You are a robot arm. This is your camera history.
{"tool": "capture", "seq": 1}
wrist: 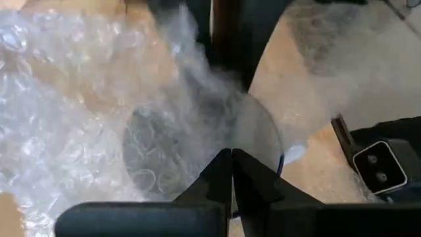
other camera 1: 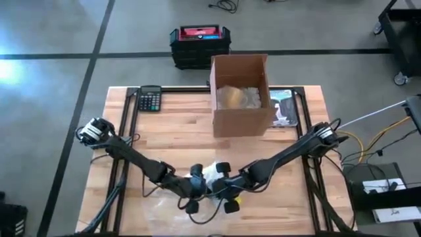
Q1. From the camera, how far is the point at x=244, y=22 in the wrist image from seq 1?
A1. 0.095 metres

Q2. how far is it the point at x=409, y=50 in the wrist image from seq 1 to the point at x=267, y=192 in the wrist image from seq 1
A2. 2.391 metres

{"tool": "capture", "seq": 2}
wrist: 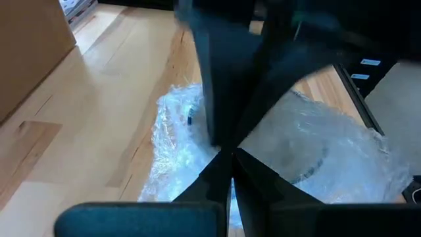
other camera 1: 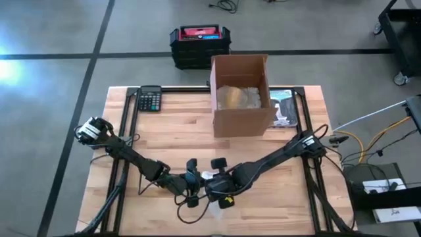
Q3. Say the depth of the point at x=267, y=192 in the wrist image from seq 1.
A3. 0.063 metres

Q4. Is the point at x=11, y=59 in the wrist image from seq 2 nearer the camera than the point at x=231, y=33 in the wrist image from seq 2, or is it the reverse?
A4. the point at x=231, y=33 in the wrist image from seq 2

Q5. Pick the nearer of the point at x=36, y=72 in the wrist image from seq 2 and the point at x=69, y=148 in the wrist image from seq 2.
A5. the point at x=69, y=148 in the wrist image from seq 2

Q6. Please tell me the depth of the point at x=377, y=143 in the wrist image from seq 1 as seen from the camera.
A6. 0.204 metres

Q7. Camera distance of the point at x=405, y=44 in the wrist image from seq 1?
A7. 1.780 metres

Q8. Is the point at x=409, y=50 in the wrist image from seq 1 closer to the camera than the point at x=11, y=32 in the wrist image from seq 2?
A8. no

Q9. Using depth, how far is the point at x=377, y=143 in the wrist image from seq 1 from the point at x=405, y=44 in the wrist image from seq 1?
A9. 2.259 metres

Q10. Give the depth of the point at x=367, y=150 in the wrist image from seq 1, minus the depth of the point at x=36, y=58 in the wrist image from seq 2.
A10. -0.060 metres

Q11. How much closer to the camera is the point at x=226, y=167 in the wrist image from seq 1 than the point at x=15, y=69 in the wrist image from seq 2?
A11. 0.164 metres

